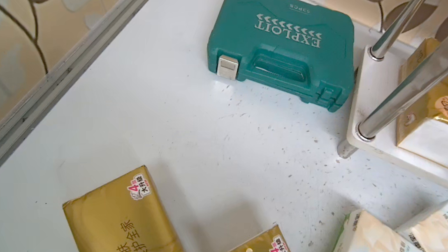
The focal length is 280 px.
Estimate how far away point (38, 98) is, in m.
0.431
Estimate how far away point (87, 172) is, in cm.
35.5
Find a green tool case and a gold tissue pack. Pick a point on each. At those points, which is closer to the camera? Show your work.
Green tool case: at (282, 42), depth: about 45.8 cm
Gold tissue pack: at (123, 231), depth: about 26.3 cm
Compare the depths: 26.3 < 45.8
Answer: gold tissue pack
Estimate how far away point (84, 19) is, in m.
0.482
